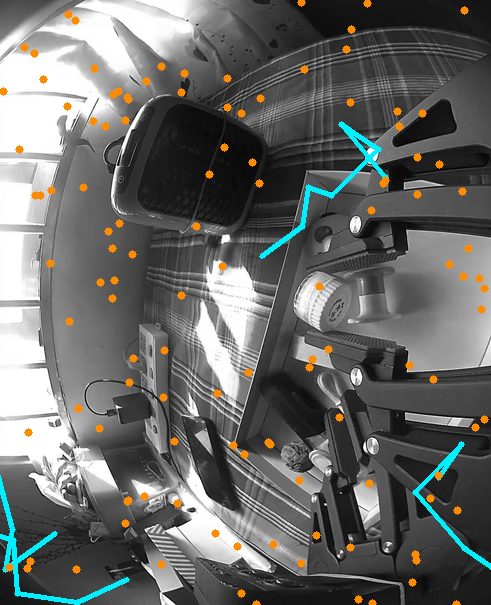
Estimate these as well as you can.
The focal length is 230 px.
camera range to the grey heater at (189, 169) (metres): 0.153
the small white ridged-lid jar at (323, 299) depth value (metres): 0.101
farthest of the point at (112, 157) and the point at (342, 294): point at (112, 157)
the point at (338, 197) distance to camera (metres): 0.151
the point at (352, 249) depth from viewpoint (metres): 0.079
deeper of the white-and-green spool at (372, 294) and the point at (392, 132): white-and-green spool at (372, 294)
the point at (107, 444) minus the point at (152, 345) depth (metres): 0.100
